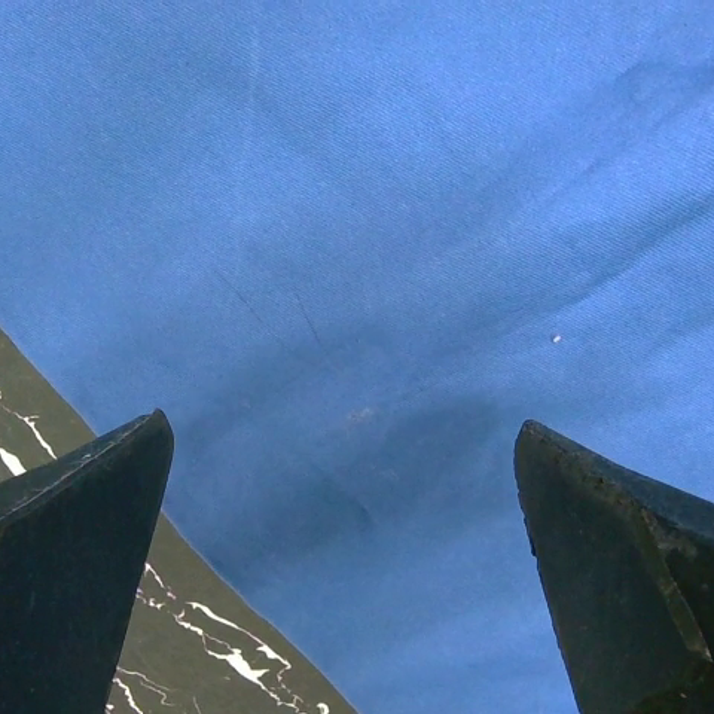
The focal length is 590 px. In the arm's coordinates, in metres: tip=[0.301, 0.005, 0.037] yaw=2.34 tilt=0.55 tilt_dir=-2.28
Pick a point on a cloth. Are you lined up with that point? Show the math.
Cloth: pixel (362, 237)
Going straight down, the gripper lands at: (344, 405)
Error right in the picture ≈ 0.005 m
Error up in the picture ≈ 0.048 m
Picture right, in the arm's axes = (cos(yaw), sin(yaw)) = (cos(2.34), sin(2.34)) = (-0.696, 0.718)
Picture up, in the arm's axes = (-sin(yaw), cos(yaw)) = (-0.718, -0.696)
Move = error right * picture right + error up * picture up = 0.005 * (-0.696, 0.718) + 0.048 * (-0.718, -0.696) = (-0.038, -0.030) m
Goal = tip + move = (0.301, 0.005) + (-0.038, -0.030) = (0.263, -0.025) m
Length of the move = sqrt((-0.038)^2 + (-0.030)^2) = 0.048 m
Lined up (within 0.02 m)? 0.048 >= 0.02, so no
